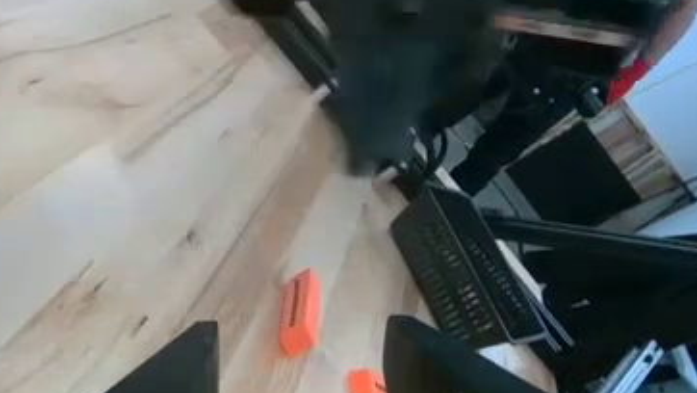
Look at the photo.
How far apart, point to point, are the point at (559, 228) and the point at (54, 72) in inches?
20.0 inches
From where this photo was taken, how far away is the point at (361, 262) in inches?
19.8 inches
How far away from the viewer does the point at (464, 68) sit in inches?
10.9 inches
